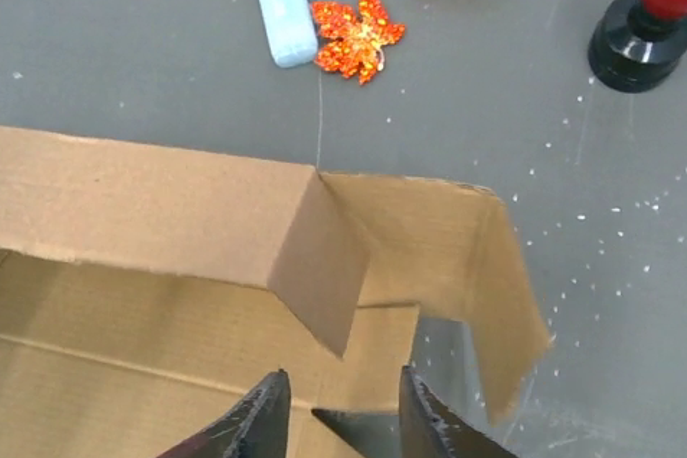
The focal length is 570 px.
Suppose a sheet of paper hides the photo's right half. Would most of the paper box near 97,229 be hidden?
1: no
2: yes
1
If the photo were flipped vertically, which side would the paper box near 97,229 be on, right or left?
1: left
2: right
1
